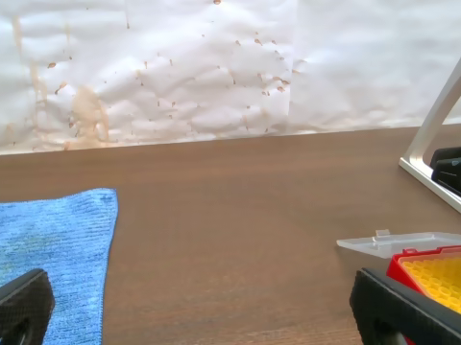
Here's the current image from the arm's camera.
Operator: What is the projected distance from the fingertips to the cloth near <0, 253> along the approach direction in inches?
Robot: 7.4 inches
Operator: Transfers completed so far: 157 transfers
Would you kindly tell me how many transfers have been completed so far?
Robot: So far, 157 transfers have been completed.
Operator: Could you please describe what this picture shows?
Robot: A brown surface holds a folded cloth on the left and an open box with a clear lid on the right, with a stained white sheet behind and dark gripper fingers at the lower edges.
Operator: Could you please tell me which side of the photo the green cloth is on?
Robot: The cloth is on the left side, but it is blue rather than green.
